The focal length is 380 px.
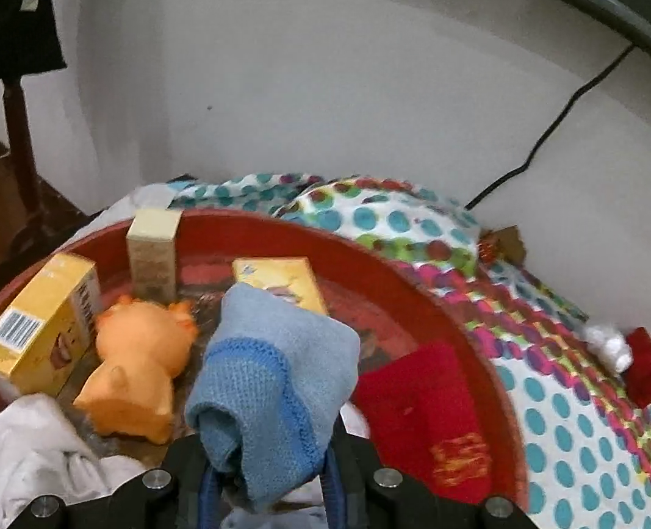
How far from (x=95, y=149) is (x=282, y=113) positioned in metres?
0.665

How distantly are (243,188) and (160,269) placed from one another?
0.341 m

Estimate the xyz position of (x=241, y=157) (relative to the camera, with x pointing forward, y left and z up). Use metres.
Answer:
(0.615, 0.138, 0.186)

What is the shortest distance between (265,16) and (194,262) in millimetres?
412

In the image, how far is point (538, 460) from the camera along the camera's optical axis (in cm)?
21.9

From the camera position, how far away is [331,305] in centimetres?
28.3

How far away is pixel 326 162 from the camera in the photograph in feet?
1.752

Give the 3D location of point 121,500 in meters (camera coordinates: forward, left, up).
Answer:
(0.060, 0.043, -0.050)

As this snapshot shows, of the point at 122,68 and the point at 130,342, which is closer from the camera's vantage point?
the point at 130,342

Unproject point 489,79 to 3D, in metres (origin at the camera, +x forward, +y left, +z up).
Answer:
(0.363, -0.192, 0.214)

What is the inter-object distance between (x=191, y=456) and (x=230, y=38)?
1.992 feet

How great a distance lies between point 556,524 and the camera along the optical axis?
0.179 metres

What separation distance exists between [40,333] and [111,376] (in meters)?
0.049

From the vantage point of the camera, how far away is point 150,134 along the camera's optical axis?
717mm

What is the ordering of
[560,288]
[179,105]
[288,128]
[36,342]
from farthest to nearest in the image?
[179,105] → [288,128] → [560,288] → [36,342]

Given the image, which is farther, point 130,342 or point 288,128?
point 288,128

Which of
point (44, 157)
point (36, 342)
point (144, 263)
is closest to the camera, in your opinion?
point (36, 342)

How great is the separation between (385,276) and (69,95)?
3.531 feet

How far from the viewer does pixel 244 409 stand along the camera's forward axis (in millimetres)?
78

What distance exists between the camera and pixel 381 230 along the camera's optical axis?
358mm

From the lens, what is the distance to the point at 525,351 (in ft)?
1.006

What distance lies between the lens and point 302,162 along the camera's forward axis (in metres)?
0.557

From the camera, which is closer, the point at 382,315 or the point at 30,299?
the point at 30,299
